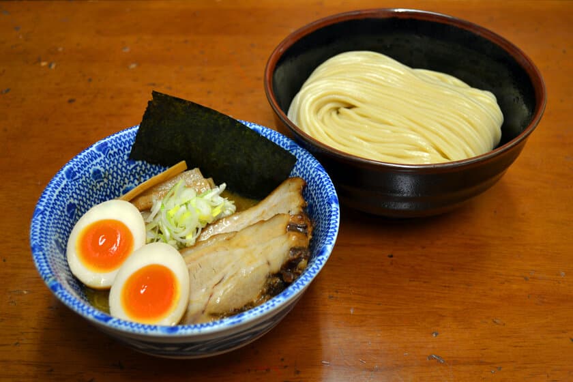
The sliced chashu pork at <242, 265> — depth, in inches? Roughly is fine.
Answer:
17 inches
What's the depth to the coiled white noodle at <394, 110>, in inches? Roughly is fine.
Answer:
21 inches
Could you estimate how far the shredded green onion is from the camera, in inches? Roughly is fine.
Answer:
18 inches
What depth would a depth sensor at the camera report for the halved soft-boiled egg at <104, 241>, in inches? Roughly is fine.
Answer:
17 inches
Depth reading at pixel <522, 286>, in inches? Roughly is fine.
Answer:
18 inches
